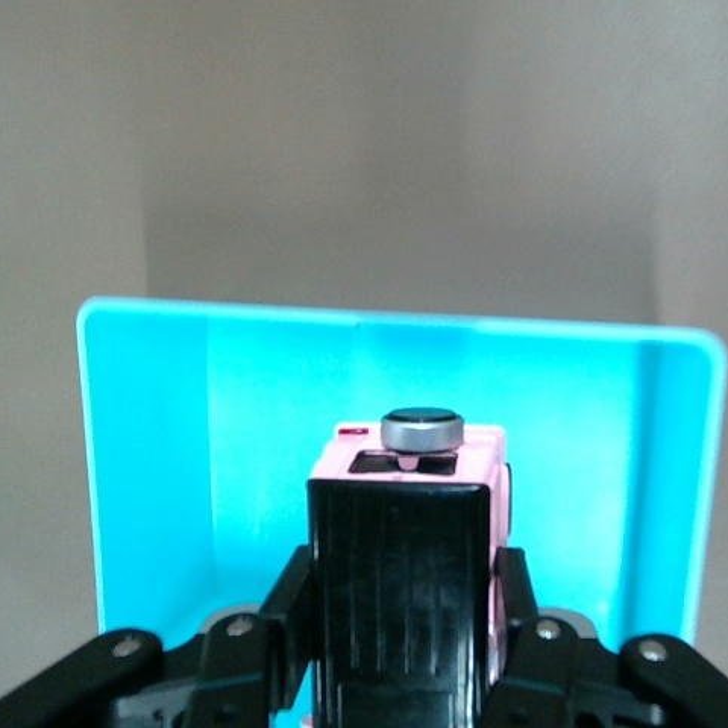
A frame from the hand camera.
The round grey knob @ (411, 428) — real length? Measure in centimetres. Roughly 2.0 centimetres.
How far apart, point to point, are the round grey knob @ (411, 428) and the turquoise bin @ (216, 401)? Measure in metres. Estimated: 0.286 metres.
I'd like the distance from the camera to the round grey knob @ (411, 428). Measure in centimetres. Somewhere near 14.4 centimetres.
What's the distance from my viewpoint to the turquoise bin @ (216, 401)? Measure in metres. Roughly 0.389 metres.
